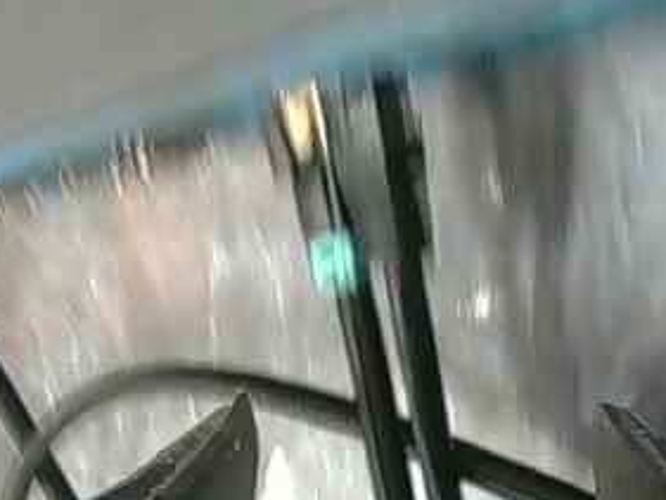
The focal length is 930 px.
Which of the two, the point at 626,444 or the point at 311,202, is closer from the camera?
the point at 626,444

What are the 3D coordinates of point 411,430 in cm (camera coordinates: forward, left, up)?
(15.8, -1.4, -3.1)

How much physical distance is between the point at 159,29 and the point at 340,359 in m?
0.083

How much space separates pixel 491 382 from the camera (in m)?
0.172

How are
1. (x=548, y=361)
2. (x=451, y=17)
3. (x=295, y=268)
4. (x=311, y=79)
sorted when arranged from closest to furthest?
(x=451, y=17), (x=311, y=79), (x=548, y=361), (x=295, y=268)

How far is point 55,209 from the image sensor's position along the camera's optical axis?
12.25 inches

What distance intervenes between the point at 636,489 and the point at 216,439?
57 millimetres

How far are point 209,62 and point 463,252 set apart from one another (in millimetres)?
58

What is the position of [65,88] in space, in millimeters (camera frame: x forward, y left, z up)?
(191, 52, 31)

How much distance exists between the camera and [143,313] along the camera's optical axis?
276 mm

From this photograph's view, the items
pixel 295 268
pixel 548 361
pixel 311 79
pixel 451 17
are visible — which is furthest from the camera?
pixel 295 268

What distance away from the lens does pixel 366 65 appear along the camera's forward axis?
128 mm

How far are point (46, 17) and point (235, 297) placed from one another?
0.260 ft

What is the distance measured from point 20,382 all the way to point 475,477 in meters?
0.245

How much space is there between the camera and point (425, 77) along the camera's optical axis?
0.174 meters

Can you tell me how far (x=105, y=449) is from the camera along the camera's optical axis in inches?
12.27

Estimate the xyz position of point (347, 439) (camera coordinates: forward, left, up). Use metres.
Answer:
(0.210, -0.003, -0.043)

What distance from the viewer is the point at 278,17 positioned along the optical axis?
135 millimetres

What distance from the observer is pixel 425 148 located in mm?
177

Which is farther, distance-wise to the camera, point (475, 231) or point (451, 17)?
point (475, 231)

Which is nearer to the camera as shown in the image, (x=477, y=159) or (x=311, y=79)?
(x=311, y=79)

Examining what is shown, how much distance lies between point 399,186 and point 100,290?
0.572 feet

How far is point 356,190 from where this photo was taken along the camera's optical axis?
0.148m
